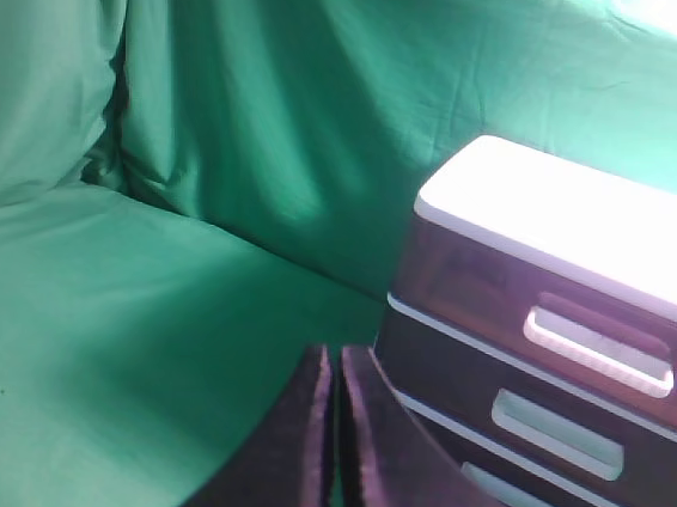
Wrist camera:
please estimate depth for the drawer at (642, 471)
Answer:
45.7 cm
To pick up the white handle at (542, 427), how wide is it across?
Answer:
2.9 cm
